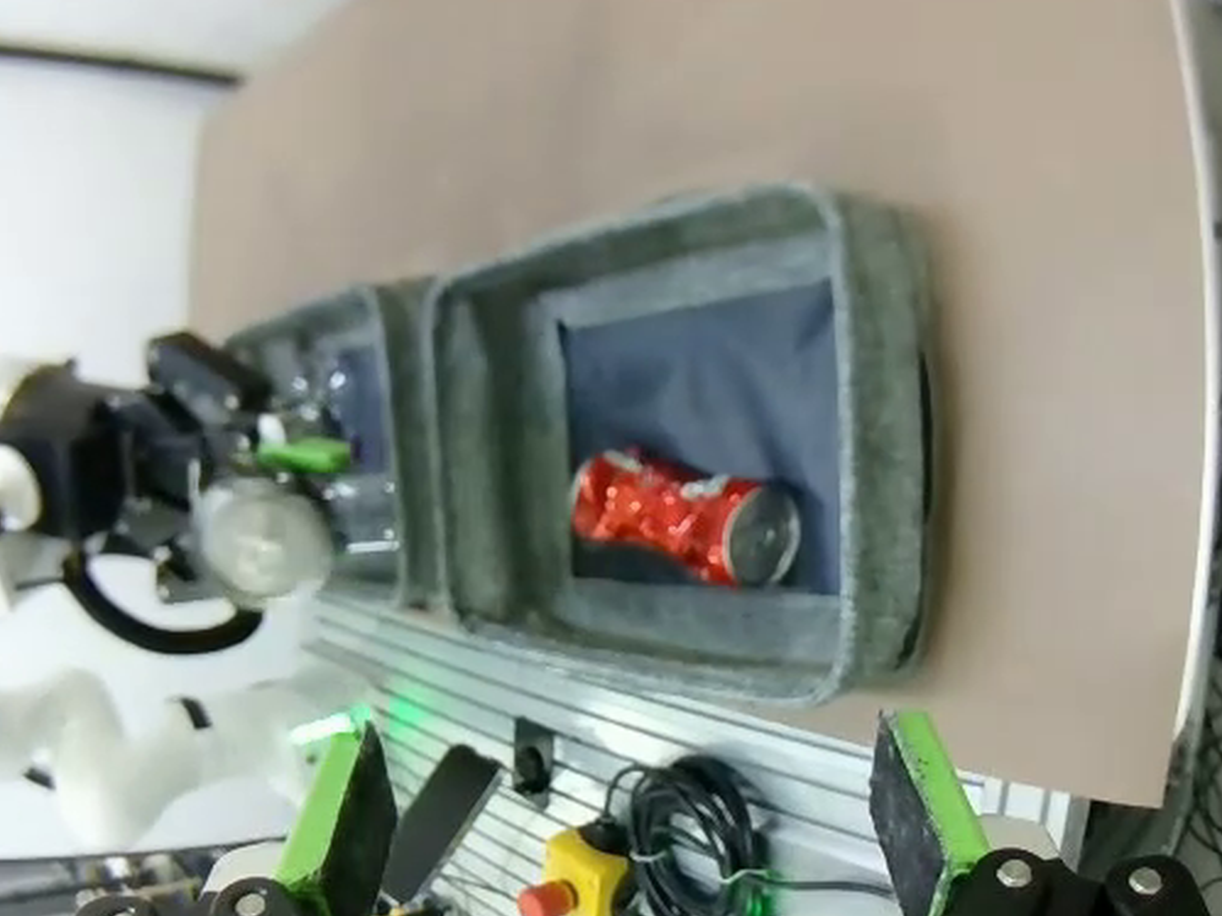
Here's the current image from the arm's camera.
the red can @ x=682, y=513 span across (meters) = 0.05
the basket @ x=887, y=451 / the red can @ x=682, y=513 distance (meters) = 0.12
farther target (the basket @ x=887, y=451, the red can @ x=682, y=513) = red can
